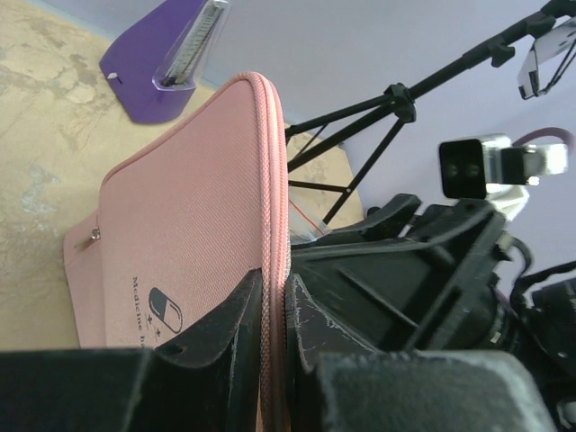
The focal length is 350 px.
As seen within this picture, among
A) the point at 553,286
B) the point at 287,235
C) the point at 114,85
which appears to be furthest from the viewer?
the point at 114,85

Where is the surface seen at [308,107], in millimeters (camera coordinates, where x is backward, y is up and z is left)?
(-829, 263, -34)

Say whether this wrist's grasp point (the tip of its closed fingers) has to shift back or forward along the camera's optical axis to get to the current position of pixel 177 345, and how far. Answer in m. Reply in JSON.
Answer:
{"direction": "back", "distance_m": 0.075}

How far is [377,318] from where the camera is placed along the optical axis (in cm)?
17.4

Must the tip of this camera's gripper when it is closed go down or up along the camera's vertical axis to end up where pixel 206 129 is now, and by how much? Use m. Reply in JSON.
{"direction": "up", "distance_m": 0.074}

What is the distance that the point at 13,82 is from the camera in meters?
0.40

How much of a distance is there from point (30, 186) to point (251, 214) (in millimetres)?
340

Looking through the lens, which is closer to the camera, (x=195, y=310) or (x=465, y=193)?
(x=195, y=310)

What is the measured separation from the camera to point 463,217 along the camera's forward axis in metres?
0.18

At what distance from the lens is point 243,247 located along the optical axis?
0.491ft

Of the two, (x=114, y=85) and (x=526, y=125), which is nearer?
(x=114, y=85)

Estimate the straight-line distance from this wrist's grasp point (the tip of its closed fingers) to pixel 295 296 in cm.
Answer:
4.1

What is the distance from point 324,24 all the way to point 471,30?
323 millimetres

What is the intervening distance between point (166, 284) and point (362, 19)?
2.179ft

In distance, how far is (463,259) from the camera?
0.18 m

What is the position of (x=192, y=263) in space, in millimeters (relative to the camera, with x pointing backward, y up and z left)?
(-171, -22, 49)

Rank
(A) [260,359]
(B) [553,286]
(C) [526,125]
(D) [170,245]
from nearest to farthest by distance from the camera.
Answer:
(A) [260,359] < (D) [170,245] < (B) [553,286] < (C) [526,125]

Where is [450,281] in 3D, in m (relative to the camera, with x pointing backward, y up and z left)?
(-0.176, -0.031, -0.079)

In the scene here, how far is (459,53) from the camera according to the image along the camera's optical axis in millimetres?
773

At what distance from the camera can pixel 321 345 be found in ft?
0.24

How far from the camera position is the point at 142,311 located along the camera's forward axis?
19.5 centimetres

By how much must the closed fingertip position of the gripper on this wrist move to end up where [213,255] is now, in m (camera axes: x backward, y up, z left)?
(-0.013, 0.008, 0.029)

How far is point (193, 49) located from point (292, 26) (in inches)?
10.10

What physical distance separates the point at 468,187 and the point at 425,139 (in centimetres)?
72.0

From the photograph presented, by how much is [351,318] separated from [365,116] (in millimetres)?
436

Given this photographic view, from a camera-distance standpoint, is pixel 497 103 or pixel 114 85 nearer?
pixel 114 85

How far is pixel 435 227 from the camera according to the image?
7.40 inches
